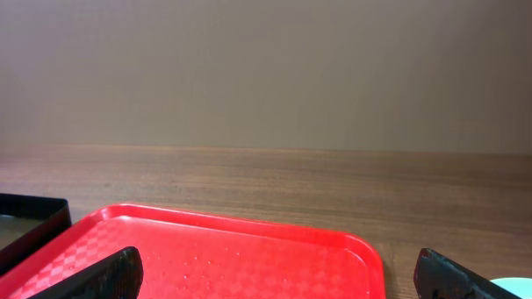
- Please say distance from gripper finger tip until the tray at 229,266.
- About 26.2 centimetres.
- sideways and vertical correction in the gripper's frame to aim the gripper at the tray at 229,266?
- Left 5.8 centimetres; down 18.4 centimetres.
